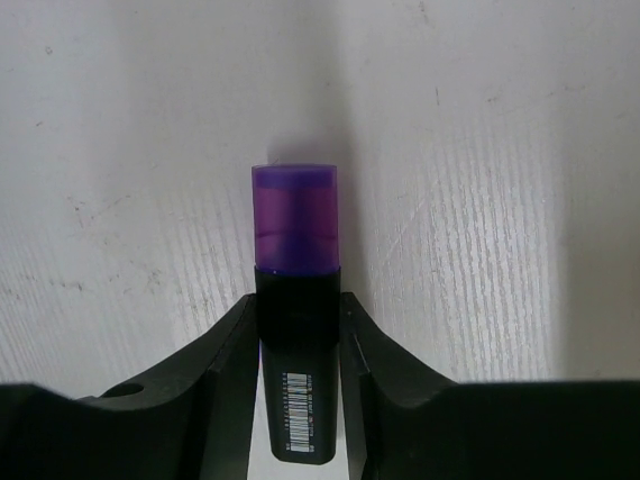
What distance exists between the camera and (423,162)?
0.137 metres

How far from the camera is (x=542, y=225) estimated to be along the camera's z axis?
138 mm

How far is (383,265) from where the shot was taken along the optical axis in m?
0.147

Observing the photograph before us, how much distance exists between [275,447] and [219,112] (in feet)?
0.374

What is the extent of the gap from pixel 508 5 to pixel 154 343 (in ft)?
0.523

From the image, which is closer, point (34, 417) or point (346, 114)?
point (34, 417)

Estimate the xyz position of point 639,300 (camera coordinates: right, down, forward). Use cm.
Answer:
(10.2, 1.9, 14.0)

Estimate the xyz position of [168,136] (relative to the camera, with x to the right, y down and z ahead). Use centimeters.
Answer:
(-4.9, -3.4, 14.4)

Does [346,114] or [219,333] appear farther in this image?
[346,114]

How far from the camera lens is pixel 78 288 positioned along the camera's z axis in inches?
6.36

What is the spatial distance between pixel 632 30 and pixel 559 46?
0.019m

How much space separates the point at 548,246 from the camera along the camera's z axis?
5.49 inches

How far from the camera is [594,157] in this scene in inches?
5.17

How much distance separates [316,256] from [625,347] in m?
0.107

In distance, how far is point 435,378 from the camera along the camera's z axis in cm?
7.9

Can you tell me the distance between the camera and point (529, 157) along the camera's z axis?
0.133 metres

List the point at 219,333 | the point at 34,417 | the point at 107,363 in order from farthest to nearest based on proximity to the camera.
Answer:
the point at 107,363 → the point at 219,333 → the point at 34,417
